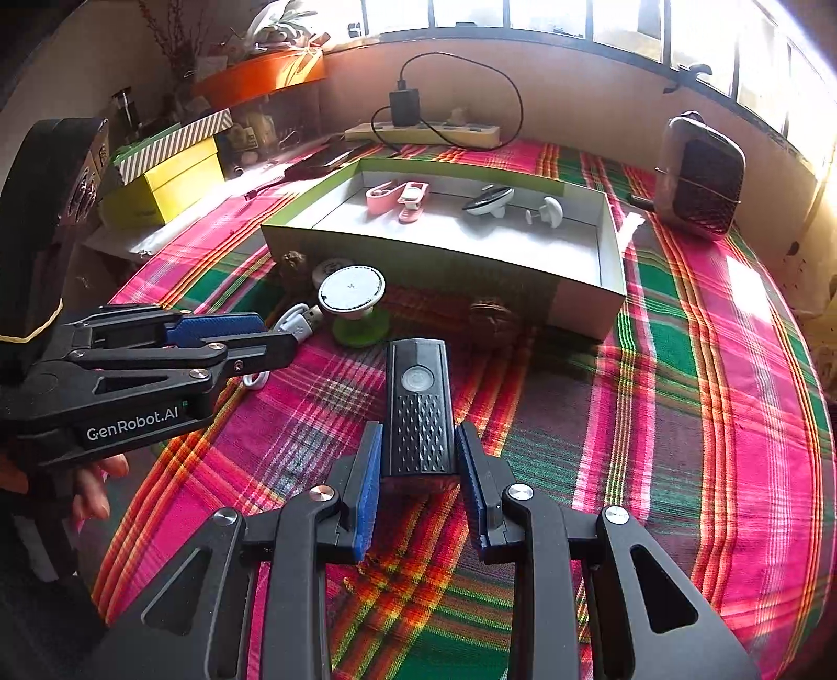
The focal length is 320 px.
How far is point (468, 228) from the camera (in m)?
0.239
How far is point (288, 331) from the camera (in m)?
0.166
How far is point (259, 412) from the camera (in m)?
0.148
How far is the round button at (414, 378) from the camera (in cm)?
12.0
